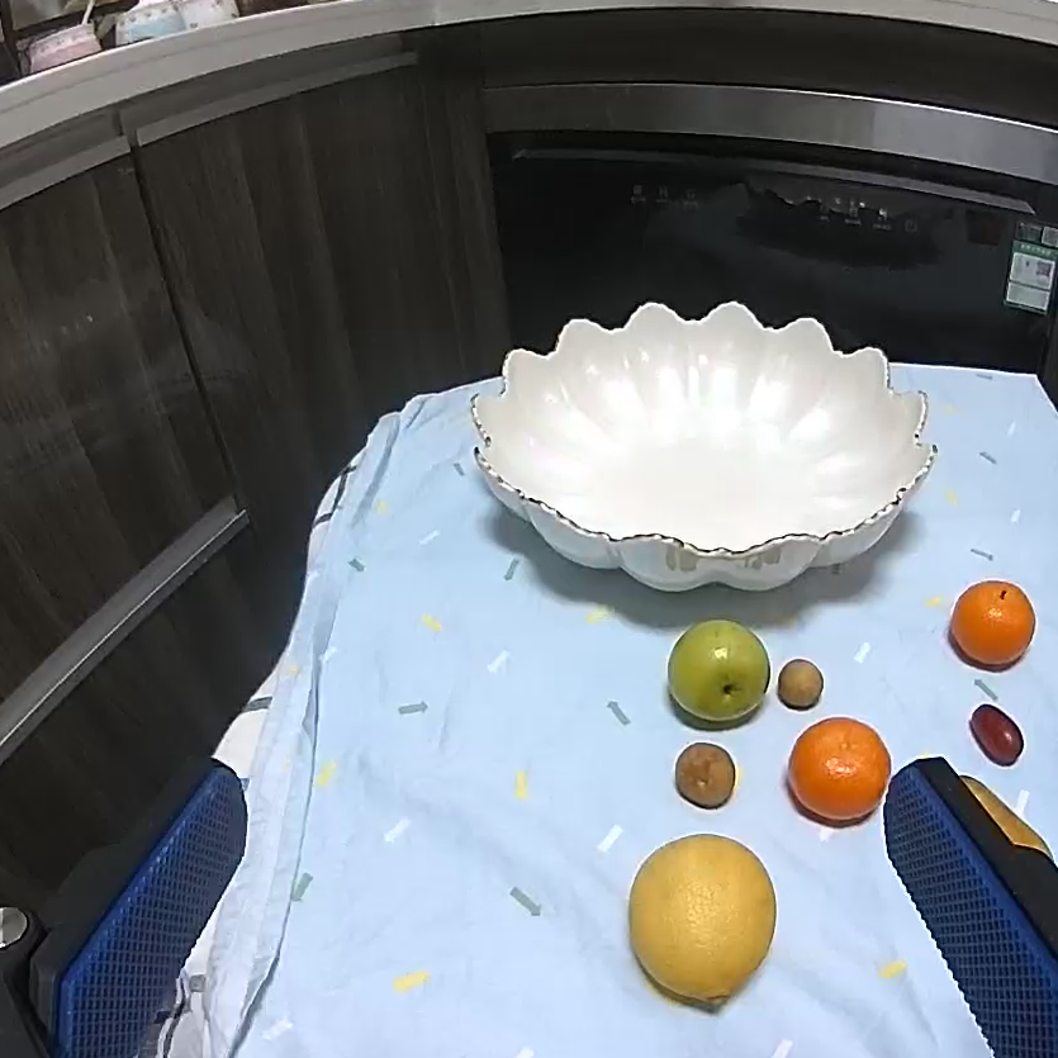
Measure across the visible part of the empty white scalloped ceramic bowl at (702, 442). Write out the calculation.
True size ~ 27.2 cm
Edges: (477, 449), (927, 443)
Size in pixels = sqrt((927 - 477)**2 + (449 - 443)**2) = 450 px
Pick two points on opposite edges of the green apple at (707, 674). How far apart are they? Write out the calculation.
True size ~ 4.9 cm
Edges: (667, 674), (771, 674)
Size in pixels = 771 - 667 = 104 px
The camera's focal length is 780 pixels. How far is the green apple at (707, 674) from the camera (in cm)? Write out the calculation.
Distance = focal length * true size / size in pixels = 780 * 4.9 / 104 = 36.8 cm
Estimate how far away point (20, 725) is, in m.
0.470
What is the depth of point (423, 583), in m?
0.451
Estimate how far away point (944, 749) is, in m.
0.334
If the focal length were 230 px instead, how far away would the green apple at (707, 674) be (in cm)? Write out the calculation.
Distance = focal length * true size / size in pixels = 230 * 4.9 / 104 = 10.8 cm
